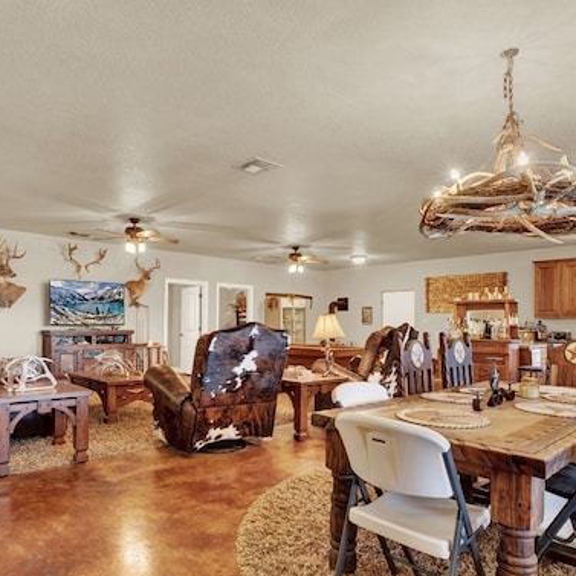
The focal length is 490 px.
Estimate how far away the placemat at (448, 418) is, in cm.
206.1
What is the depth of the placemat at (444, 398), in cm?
267.6
